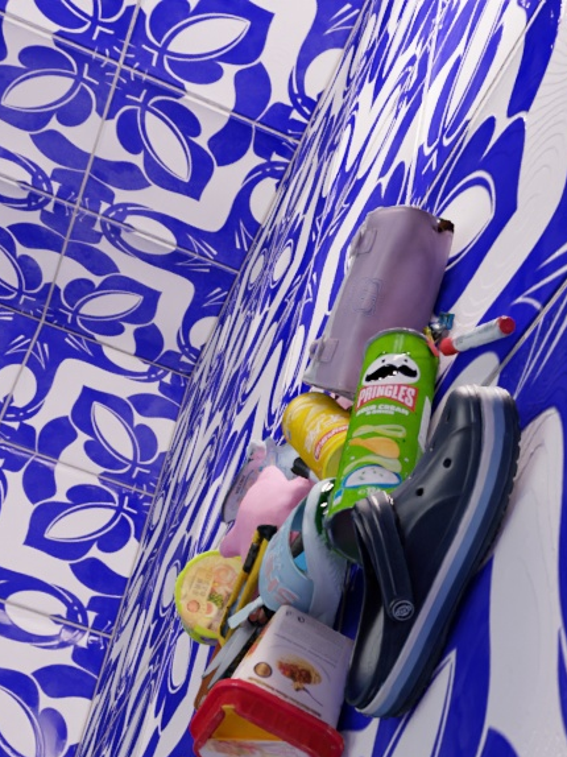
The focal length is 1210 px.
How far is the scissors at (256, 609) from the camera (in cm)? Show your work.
Edge pixels: (278, 532), (221, 679)
Physical size across the view ~ 16.0 cm
Size in the image = sqrt((278 - 221)**2 + (679 - 532)**2) = 158 px
Depth = focal length * physical size / size in the image = 1210 * 16.0 / 158 = 122.5 cm
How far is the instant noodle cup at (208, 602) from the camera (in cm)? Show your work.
Edge pixels: (218, 551), (190, 637)
Physical size across the view ~ 11.5 cm
Size in the image = sqrt((218 - 190)**2 + (637 - 551)**2) = 90 px
Depth = focal length * physical size / size in the image = 1210 * 11.5 / 90 = 154.6 cm
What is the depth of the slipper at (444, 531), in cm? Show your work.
Edge pixels: (497, 387), (351, 708)
Physical size across the view ~ 24.9 cm
Size in the image = sqrt((497 - 351)**2 + (708 - 387)**2) = 353 px
Depth = focal length * physical size / size in the image = 1210 * 24.9 / 353 = 85.4 cm
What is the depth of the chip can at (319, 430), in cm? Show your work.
Edge pixels: (316, 391), (316, 478)
Physical size across the view ~ 8.6 cm
Size in the image = 478 - 391 = 87 px
Depth = focal length * physical size / size in the image = 1210 * 8.6 / 87 = 119.6 cm
